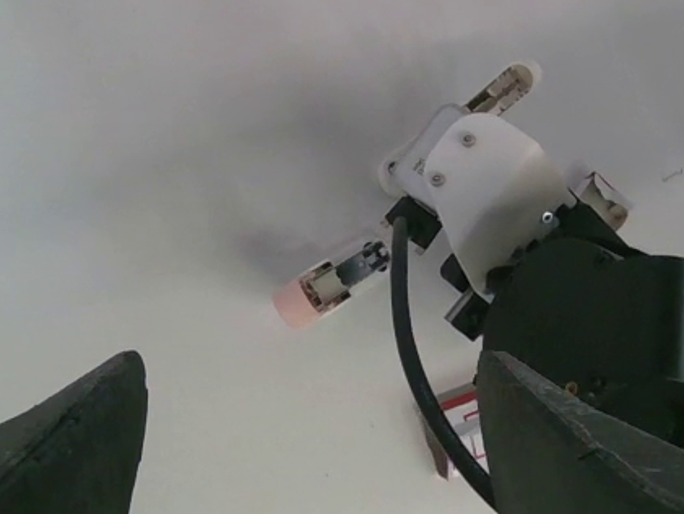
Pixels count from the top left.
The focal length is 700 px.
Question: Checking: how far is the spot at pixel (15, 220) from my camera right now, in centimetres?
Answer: ~35.7 centimetres

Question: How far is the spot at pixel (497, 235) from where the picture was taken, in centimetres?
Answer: ~28.4 centimetres

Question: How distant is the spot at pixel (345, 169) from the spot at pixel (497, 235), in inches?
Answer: ~6.4 inches

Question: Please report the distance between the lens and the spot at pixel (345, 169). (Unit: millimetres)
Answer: ~428 millimetres

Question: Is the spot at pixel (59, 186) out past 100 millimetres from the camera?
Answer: yep

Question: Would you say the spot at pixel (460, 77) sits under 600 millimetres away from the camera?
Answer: yep

